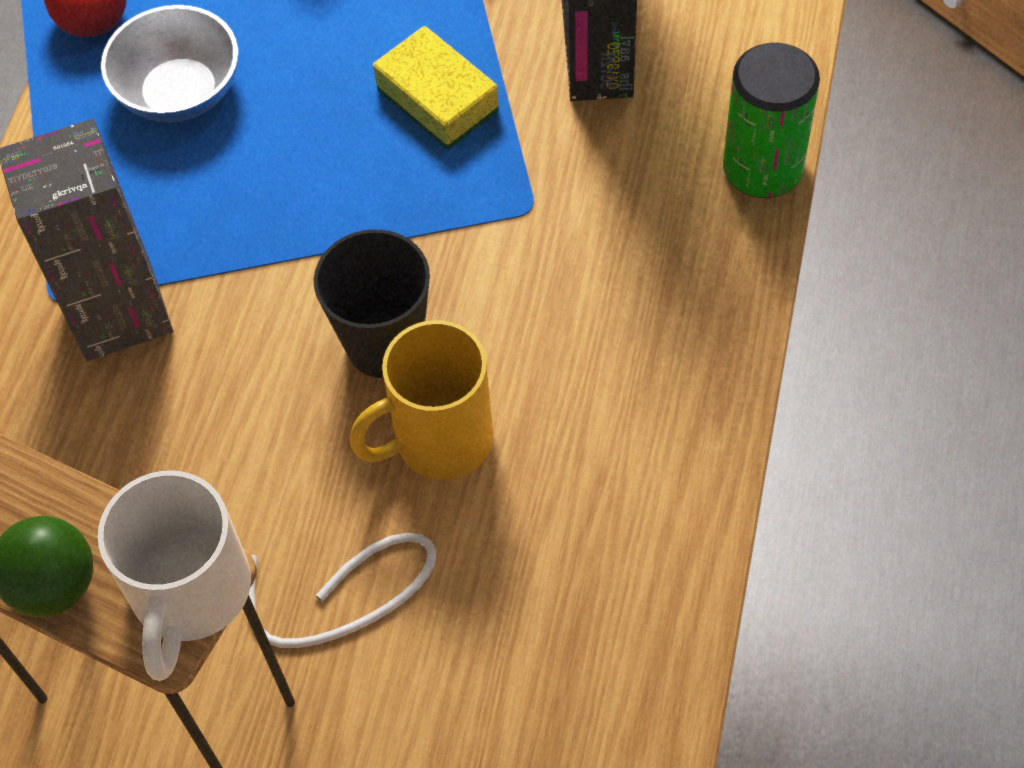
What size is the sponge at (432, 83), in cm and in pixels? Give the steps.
Actual span ≈ 9.8 cm
Endpoints: (392, 49), (480, 124)
Span in the image = √((480 - 392)² + (124 - 49)²) = 116 px
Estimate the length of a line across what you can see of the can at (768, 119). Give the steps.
Actual span ≈ 6.4 cm
Endpoints: (728, 112), (810, 127)
Span in the image = √((810 - 728)² + (127 - 112)²) = 83 px
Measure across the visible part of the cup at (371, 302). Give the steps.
Actual span ≈ 8.5 cm
Endpoints: (331, 324), (429, 271)
Span in the image = √((429 - 331)² + (324 - 271)²) = 111 px
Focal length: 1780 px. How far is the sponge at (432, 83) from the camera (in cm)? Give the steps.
Distance = focal length × actual span / span in the image = 1780 × 9.8 / 116 = 150.4 cm
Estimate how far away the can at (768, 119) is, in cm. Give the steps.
Distance = focal length × actual span / span in the image = 1780 × 6.4 / 83 = 137.3 cm
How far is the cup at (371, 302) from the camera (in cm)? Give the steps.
Distance = focal length × actual span / span in the image = 1780 × 8.5 / 111 = 136.3 cm
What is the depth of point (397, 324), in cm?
129.4
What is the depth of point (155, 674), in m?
0.949
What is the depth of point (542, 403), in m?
1.362
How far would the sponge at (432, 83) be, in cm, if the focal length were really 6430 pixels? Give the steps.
Distance = focal length × actual span / span in the image = 6430 × 9.8 / 116 = 543.2 cm
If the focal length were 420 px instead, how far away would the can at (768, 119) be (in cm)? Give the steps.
Distance = focal length × actual span / span in the image = 420 × 6.4 / 83 = 32.4 cm
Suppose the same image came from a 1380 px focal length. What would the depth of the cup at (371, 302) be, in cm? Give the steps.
Distance = focal length × actual span / span in the image = 1380 × 8.5 / 111 = 105.7 cm
